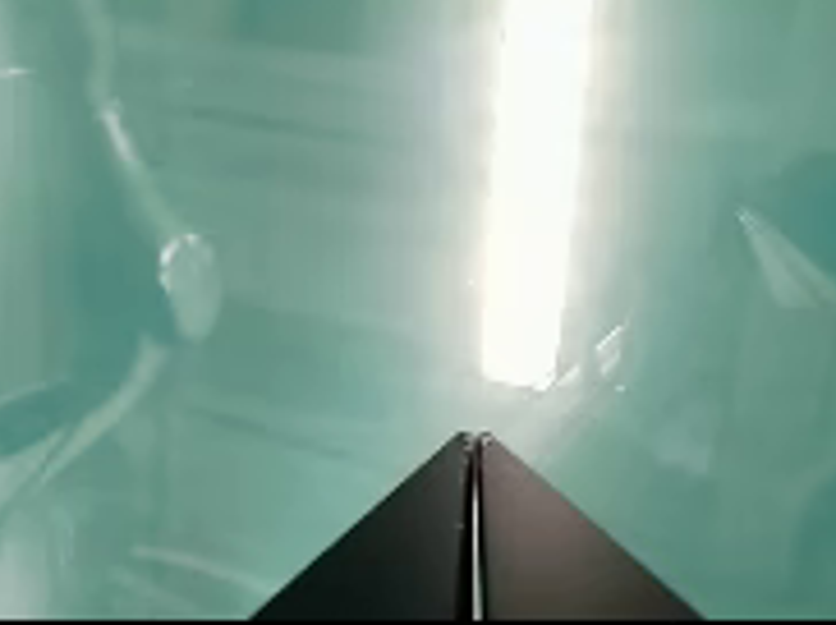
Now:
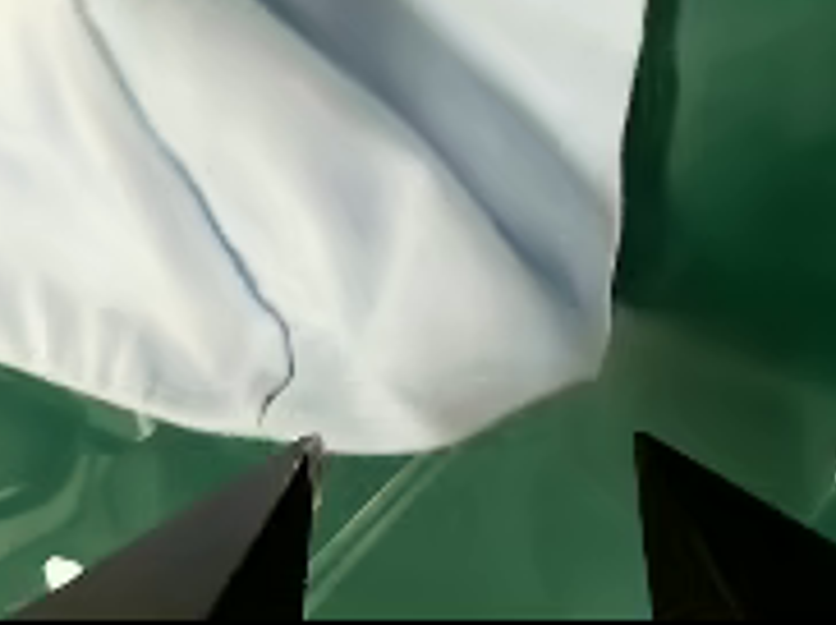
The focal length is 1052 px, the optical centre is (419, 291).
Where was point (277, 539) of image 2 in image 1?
on the gripper
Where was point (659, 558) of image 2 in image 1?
on the gripper
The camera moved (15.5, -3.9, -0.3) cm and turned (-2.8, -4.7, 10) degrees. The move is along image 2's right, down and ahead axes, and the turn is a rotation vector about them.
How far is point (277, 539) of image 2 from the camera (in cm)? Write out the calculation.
Match in image 1: it moves with the camera, so can't triangulate
Estimated depth ≈ 14.0 cm
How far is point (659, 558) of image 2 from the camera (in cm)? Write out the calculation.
Match in image 1: it moves with the camera, so can't triangulate
Estimated depth ≈ 14.9 cm
